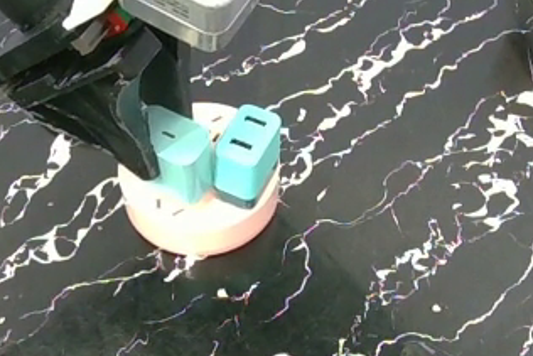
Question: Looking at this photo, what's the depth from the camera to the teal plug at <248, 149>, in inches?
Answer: roughly 13.9 inches

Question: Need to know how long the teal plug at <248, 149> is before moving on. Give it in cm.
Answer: roughly 5.4 centimeters

